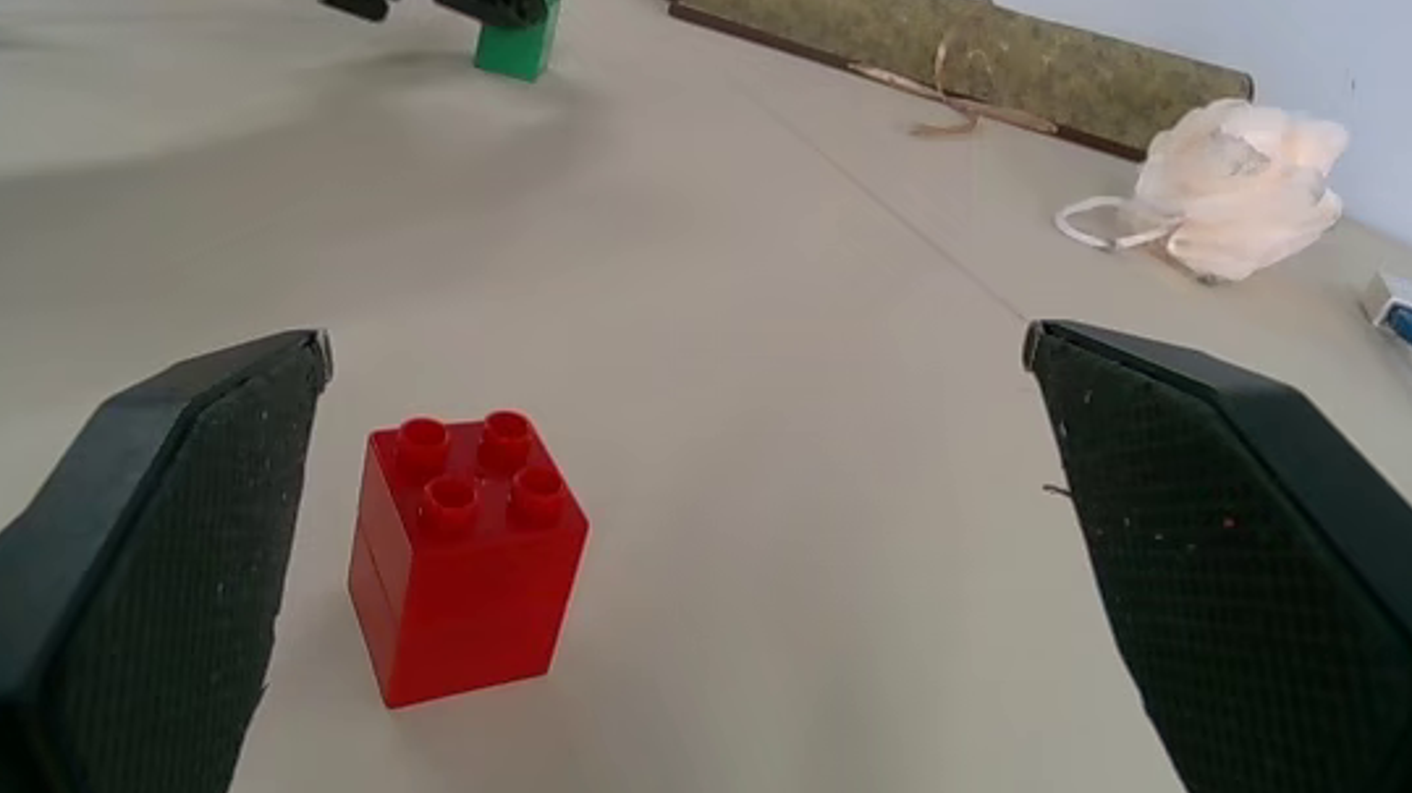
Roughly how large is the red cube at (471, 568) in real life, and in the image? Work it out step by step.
True size ≈ 4.9 cm
Edges: (438, 421), (498, 684)
Size in pixels = √((498 − 438)² + (684 − 421)²) = 270 px
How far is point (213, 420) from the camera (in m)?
0.076
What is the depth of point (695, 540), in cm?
23.3
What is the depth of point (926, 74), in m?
0.672
